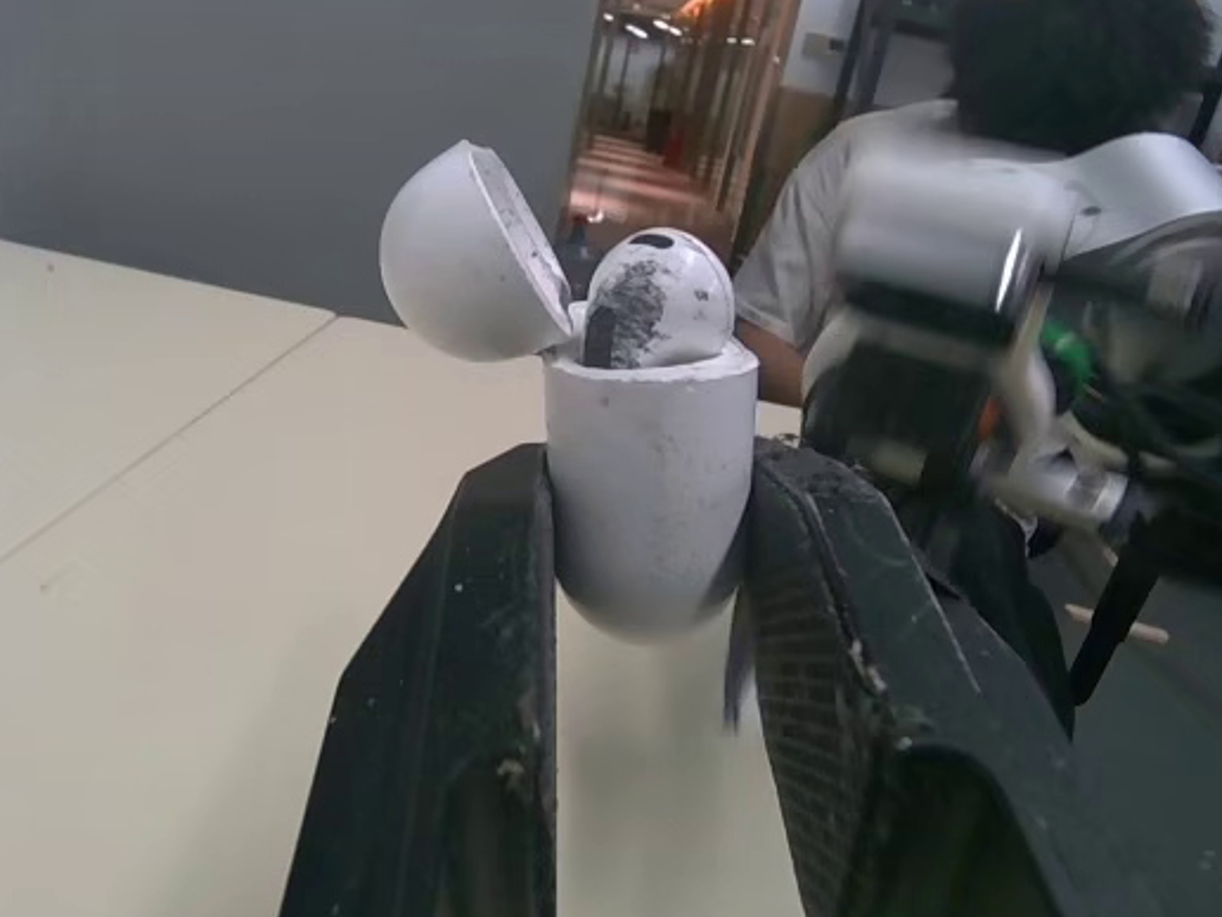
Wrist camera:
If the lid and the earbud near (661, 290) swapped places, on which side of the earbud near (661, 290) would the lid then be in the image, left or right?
right
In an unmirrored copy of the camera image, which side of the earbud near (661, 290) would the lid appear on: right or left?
left
